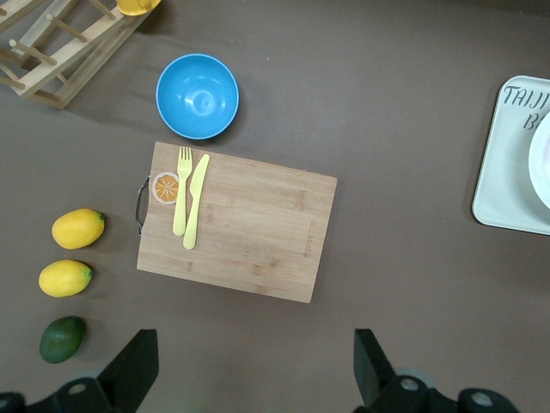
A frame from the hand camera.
What is the distance between the camera and the dark green fruit @ column 62, row 338? Round it.
Roughly 58cm.
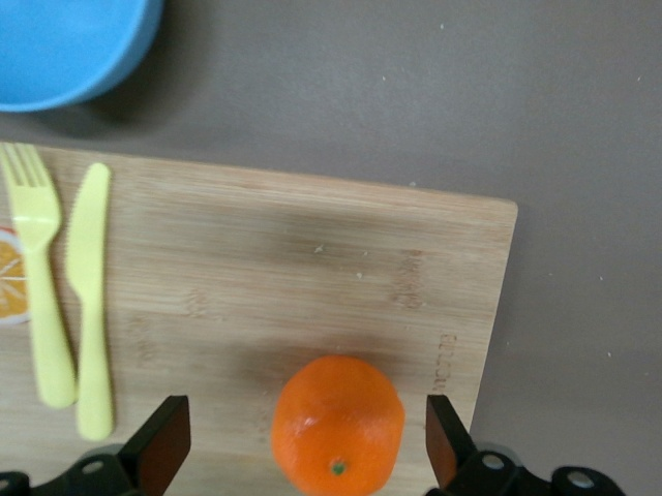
What is the distance between the camera and the pale yellow plastic fork @ column 35, row 284? Round it.
Roughly 23cm.
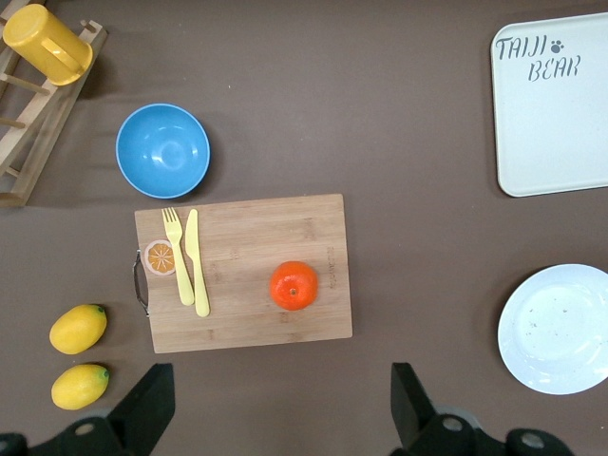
What is the distance between the camera and the surface at column 410, row 134? Round it.
Roughly 58cm.
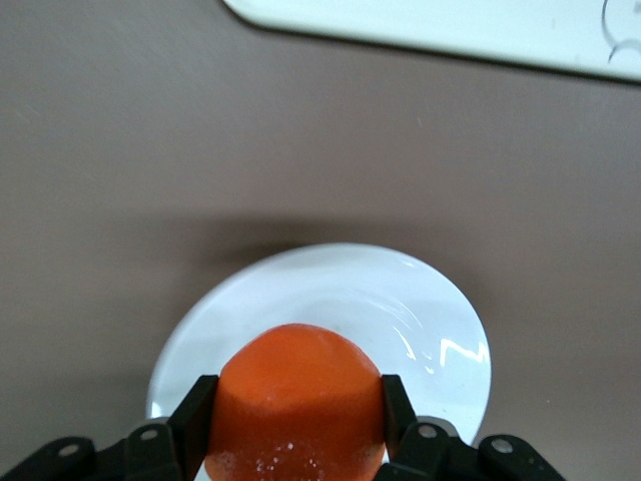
What is the distance between the camera and the orange @ column 295, row 387? Round it.
Roughly 13cm.
